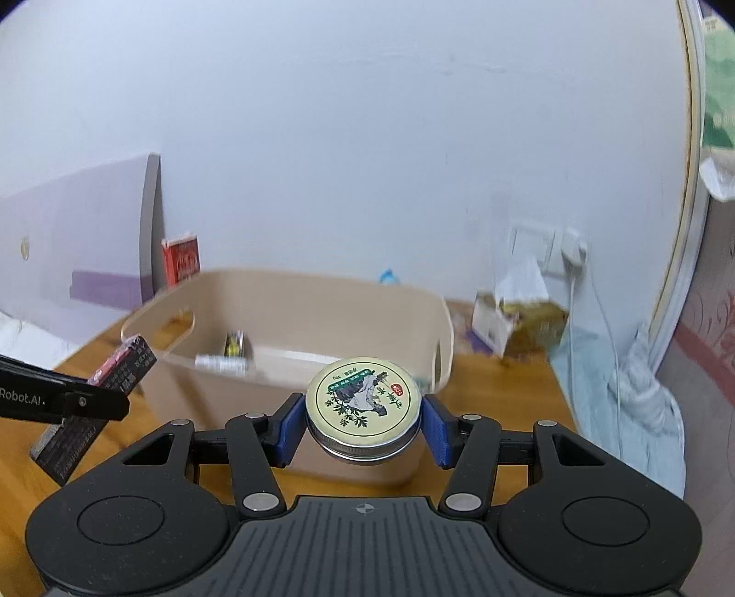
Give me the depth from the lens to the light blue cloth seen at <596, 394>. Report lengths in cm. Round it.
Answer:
Depth: 49 cm.
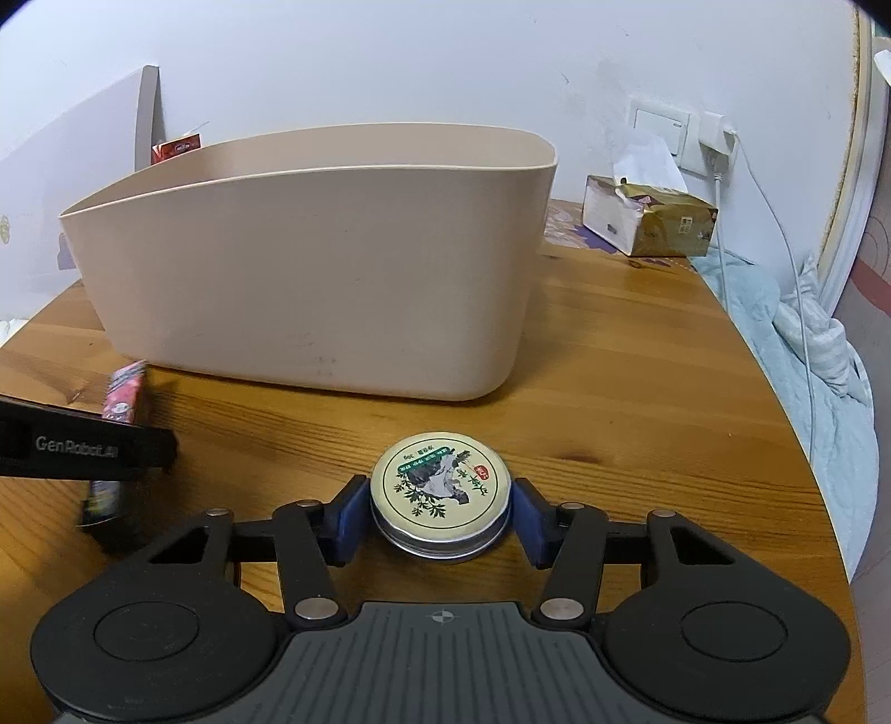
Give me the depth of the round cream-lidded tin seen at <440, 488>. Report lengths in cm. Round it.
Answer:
Depth: 13 cm.
